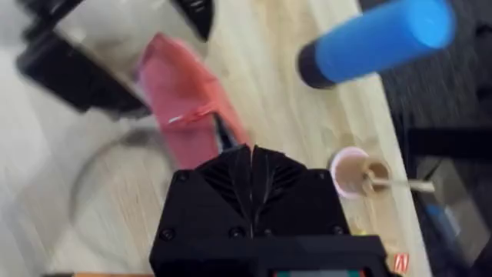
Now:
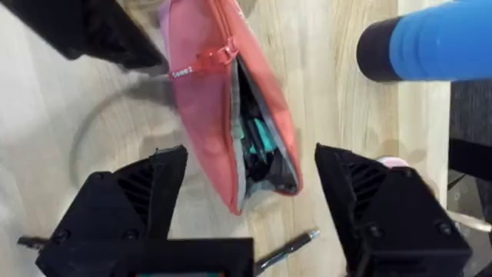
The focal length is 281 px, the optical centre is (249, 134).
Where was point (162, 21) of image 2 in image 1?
[139, 77]
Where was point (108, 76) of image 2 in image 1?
[102, 127]
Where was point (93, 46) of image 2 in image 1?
[94, 104]
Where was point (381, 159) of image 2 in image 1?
[339, 151]
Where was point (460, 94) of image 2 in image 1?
[417, 89]
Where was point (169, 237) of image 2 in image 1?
hidden
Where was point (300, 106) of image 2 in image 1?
[262, 121]
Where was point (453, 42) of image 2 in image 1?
[354, 49]
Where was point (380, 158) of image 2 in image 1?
[338, 151]
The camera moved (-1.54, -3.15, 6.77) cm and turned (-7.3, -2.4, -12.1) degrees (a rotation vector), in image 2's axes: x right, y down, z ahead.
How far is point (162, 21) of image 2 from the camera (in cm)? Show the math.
Match in image 1: (139, 77)
Lens distortion: small
Without the rotation = (139, 77) rotated by (7.3, 2.4, 12.1) degrees = (167, 18)
Shift in x = 167 - 162 = 5 px, too small to triangulate
Depth by eye ~ 27.0 cm
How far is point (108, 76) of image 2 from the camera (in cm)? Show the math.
Match in image 1: (102, 127)
Lens distortion: small
Without the rotation = (102, 127) rotated by (7.3, 2.4, 12.1) degrees = (123, 62)
Shift in x = 123 - 108 = 15 px
Pixels from centre = 123 - 249 = -126 px
Depth = (focal length * move right - pixels from centre * move ahead) / shift = (281 * (-1.54) - (-126) * 6.77) / 15 = (-432.74 - (-853.02)) / 15 = 420.28 / 15 = 28.0 cm
